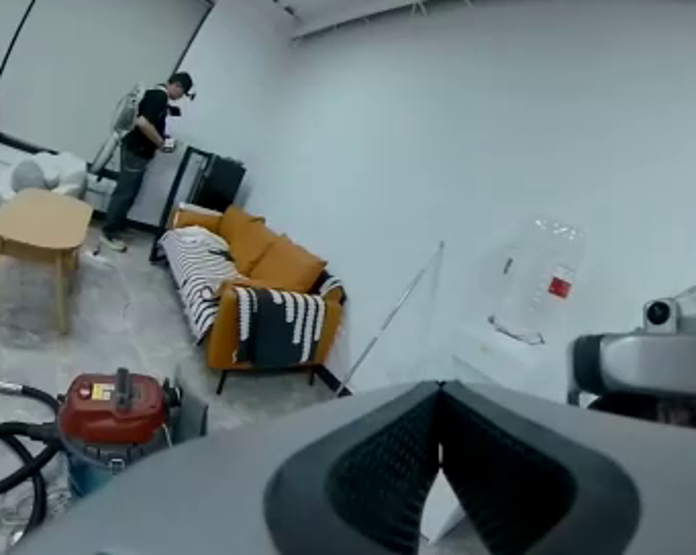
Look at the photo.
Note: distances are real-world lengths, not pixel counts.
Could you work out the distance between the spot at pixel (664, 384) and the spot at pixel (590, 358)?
Close to 0.03m.
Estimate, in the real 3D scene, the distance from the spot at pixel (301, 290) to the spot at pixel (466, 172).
Roughly 1.13m in a straight line.
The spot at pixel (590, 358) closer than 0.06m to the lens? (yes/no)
No
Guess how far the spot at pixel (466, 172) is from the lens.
It's about 1.39m away.
